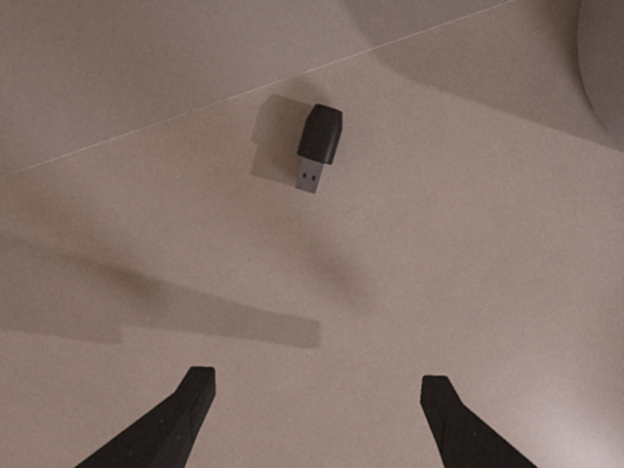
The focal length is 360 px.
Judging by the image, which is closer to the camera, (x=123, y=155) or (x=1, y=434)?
(x=123, y=155)

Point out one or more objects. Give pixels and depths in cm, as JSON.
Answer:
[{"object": "plug", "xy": [318, 144], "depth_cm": 12.8}]

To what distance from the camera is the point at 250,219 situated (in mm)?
146

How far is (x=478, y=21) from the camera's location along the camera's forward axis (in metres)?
0.130

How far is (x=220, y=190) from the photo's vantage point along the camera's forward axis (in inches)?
5.66

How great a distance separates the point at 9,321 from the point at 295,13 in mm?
175

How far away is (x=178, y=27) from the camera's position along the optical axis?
0.130m

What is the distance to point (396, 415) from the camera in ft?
0.536

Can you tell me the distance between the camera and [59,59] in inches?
5.23

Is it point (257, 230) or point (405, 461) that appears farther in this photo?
point (405, 461)

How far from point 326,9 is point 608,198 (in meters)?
0.132

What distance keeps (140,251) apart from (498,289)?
151 millimetres

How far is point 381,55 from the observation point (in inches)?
5.22

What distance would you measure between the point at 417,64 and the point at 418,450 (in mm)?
168

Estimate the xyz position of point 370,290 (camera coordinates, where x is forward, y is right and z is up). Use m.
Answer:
(0.151, 0.025, -0.024)

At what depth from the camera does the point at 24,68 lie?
134 mm

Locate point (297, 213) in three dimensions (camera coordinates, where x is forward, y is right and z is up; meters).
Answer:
(0.145, -0.006, 0.008)
